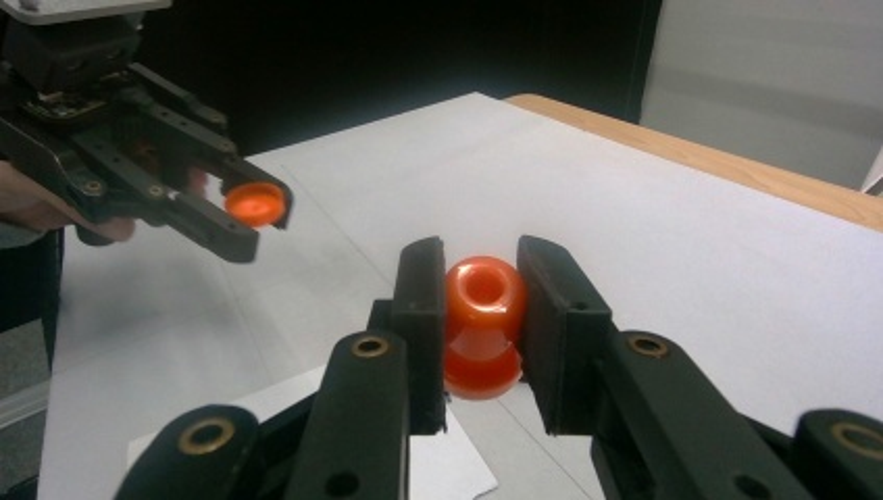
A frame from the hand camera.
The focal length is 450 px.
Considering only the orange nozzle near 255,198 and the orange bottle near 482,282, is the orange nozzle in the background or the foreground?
The background.
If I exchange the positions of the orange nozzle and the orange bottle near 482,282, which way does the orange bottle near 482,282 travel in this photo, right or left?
Left.
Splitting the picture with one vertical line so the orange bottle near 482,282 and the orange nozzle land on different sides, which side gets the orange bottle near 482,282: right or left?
Right.
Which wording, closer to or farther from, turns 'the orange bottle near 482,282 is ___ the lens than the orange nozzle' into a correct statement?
Closer to.
